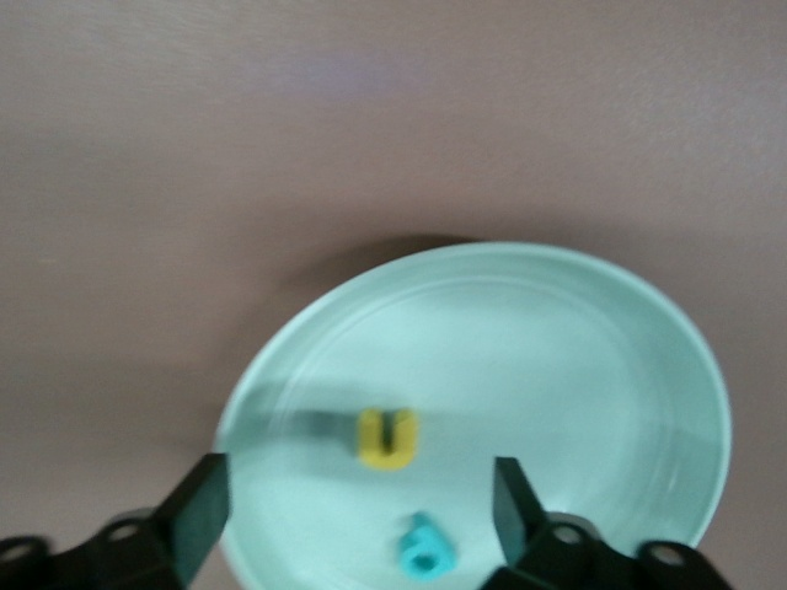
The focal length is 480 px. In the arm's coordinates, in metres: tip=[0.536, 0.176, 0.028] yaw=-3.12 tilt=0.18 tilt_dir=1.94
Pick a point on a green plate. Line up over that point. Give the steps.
Green plate: at (590, 346)
Where the gripper would land: (364, 430)
Offset right in the picture ~ 0.089 m
Offset up in the picture ~ 0.031 m
Picture right, in the arm's axes = (cos(yaw), sin(yaw)) = (cos(-3.12), sin(-3.12)) = (-1.000, -0.022)
Picture up, in the arm's axes = (-sin(yaw), cos(yaw)) = (0.022, -1.000)
Move = offset right * picture right + offset up * picture up = 0.089 * (-1.000, -0.022) + 0.031 * (0.022, -1.000) = (-0.088, -0.033) m
New position = tip + move = (0.536, 0.176) + (-0.088, -0.033) = (0.448, 0.143) m
Length of the move = sqrt((-0.088)**2 + (-0.033)**2) = 0.094 m
Lined up before the move (within 0.02 m)? 0.094 >= 0.02, so no
